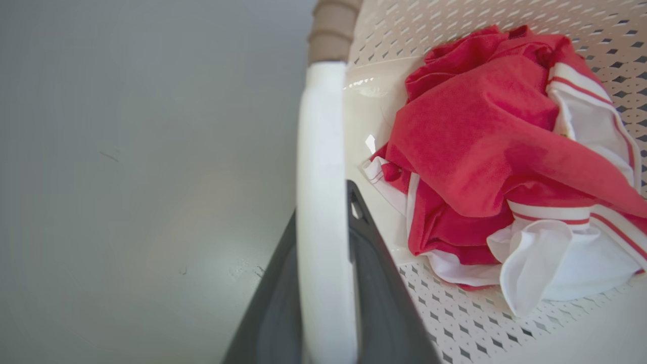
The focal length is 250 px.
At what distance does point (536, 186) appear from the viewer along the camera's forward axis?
0.520ft
